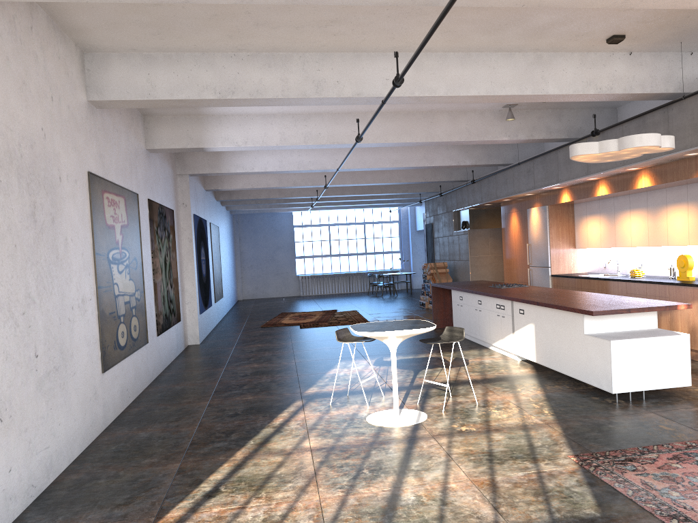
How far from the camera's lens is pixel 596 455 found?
4.76m

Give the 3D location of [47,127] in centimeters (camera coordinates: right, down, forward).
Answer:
(-282, -127, 519)

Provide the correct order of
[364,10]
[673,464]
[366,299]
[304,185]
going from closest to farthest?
[673,464] → [364,10] → [304,185] → [366,299]

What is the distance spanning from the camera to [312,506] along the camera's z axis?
409cm

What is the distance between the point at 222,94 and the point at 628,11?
4.29m

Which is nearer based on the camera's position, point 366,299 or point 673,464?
point 673,464

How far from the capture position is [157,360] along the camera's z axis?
922cm

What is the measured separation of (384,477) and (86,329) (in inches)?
132

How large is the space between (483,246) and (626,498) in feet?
39.5

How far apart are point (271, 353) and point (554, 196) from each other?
20.3ft

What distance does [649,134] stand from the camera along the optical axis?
6312 mm

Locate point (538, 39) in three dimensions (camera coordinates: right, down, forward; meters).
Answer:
(1.83, -2.63, 6.72)

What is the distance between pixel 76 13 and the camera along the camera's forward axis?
17.7ft

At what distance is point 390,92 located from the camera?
241 inches

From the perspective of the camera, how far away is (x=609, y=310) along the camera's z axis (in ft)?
20.7

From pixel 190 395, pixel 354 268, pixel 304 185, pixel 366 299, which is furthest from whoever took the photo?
pixel 354 268

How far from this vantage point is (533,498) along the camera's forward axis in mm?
4033

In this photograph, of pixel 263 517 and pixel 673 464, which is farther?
pixel 673 464

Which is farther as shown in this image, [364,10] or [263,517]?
[364,10]

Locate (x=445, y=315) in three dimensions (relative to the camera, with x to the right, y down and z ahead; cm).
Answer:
(151, 87, 1284)

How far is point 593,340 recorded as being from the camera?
21.4 ft

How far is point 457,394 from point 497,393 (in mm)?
452

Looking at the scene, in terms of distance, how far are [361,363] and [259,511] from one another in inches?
205
